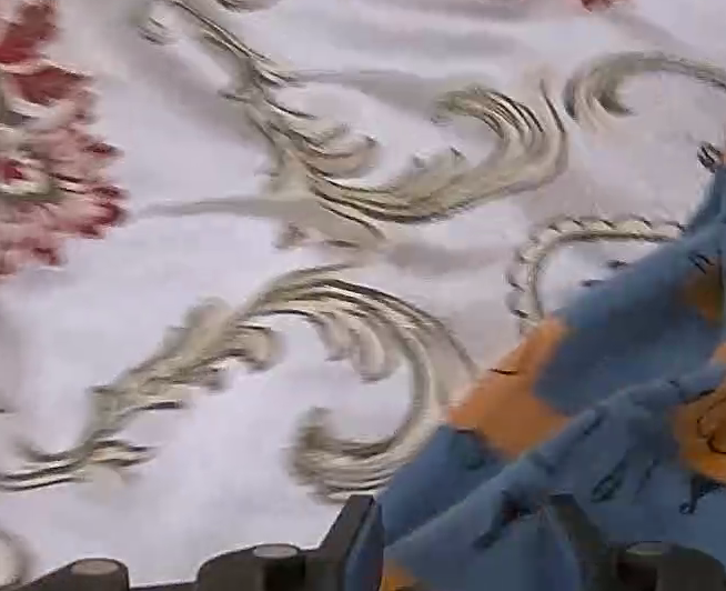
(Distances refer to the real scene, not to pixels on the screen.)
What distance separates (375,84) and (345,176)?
42 millimetres

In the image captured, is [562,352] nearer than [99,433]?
Yes

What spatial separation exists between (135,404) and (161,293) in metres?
0.040

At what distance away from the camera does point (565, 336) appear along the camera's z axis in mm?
196

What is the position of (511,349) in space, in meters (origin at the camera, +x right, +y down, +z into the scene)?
(0.038, 0.014, 0.209)

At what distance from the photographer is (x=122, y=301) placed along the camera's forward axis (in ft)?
0.886

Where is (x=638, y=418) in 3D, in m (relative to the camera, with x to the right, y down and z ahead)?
(0.060, 0.027, 0.174)

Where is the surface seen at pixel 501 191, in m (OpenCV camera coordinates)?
(0.041, -0.031, 0.241)

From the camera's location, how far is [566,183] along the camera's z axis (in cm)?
23.8

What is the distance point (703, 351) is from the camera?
191mm

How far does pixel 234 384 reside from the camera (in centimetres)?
23.2

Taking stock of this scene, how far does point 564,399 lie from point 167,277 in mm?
140

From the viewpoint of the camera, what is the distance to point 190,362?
0.807 ft

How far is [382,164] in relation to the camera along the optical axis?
0.863 feet

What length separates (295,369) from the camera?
0.224 m

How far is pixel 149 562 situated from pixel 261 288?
0.287 feet

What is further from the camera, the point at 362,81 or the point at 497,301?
the point at 362,81

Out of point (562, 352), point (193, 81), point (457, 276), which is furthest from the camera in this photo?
point (193, 81)

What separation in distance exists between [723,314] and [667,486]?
0.045m

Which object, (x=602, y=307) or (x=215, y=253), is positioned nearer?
(x=602, y=307)

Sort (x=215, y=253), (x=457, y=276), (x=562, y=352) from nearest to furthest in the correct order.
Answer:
1. (x=562, y=352)
2. (x=457, y=276)
3. (x=215, y=253)

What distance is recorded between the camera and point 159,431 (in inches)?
9.36

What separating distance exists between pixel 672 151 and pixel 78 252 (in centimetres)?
20.4
